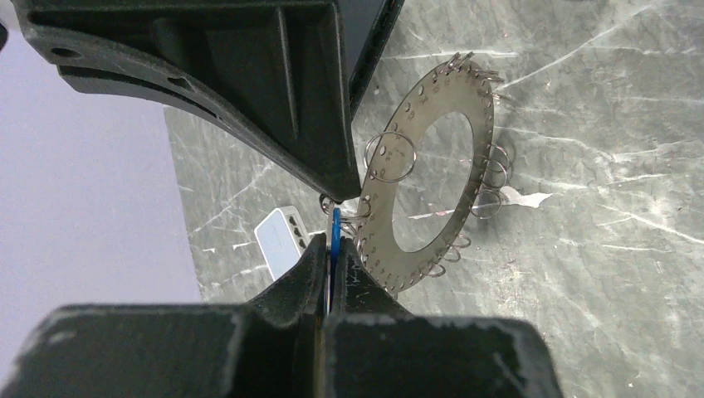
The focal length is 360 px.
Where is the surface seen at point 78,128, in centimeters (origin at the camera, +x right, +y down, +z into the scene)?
(-43.4, -11.5, 56.4)

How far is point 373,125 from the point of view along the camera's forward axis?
32.9cm

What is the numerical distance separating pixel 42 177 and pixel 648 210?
0.705 meters

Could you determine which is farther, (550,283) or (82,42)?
(550,283)

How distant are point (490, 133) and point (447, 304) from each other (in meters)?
0.145

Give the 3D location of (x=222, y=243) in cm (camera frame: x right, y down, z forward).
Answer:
(-20.3, 6.6, 56.4)

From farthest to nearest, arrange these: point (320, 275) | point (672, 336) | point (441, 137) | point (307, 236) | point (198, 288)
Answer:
1. point (198, 288)
2. point (307, 236)
3. point (441, 137)
4. point (672, 336)
5. point (320, 275)

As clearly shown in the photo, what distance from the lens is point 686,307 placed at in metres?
0.197

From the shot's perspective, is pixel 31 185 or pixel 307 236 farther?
pixel 31 185

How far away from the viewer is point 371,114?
1.078 feet

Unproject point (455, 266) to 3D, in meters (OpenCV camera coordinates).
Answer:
(0.085, 0.053, 0.291)

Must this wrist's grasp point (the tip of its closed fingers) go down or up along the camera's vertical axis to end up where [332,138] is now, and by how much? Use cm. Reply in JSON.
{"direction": "up", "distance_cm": 4.4}

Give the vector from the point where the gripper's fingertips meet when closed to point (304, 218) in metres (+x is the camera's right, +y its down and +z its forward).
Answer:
(-0.048, 0.002, 0.265)

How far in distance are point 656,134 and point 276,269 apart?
0.366 meters

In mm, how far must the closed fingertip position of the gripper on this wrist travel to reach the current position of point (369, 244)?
29

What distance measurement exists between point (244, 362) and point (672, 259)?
252 millimetres

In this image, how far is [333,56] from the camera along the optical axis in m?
0.144

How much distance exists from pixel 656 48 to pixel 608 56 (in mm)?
21

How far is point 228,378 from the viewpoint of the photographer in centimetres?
3.1

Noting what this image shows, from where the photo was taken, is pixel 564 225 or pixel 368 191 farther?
pixel 564 225

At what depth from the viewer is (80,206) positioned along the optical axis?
1.807 ft

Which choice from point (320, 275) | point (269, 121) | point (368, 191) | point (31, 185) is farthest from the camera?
point (31, 185)

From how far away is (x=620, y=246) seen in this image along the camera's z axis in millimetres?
214

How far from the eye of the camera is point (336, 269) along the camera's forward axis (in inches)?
4.14

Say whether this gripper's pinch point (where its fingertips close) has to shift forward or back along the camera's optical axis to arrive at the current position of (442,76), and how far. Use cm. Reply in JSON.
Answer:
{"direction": "forward", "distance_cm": 2.9}

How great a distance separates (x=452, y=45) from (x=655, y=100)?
0.436 feet

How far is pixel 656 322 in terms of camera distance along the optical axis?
207mm
